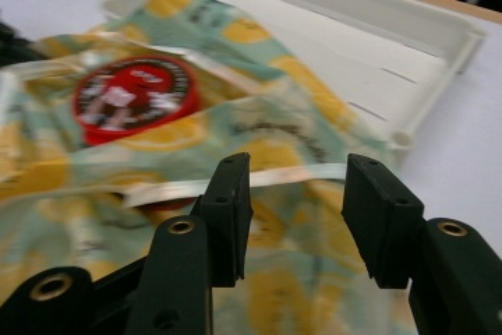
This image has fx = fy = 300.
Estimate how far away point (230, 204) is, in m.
0.071
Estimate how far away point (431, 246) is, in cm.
6.5
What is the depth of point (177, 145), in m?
0.136
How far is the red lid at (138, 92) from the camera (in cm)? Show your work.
Actual size ~ 6.0 cm
Edges: (75, 115), (192, 74)
Size in pixels = sqrt((192 - 75)**2 + (115 - 74)**2) = 124 px
Depth = focal length * actual size / size in pixels = 300 * 6.0 / 124 = 14.5 cm
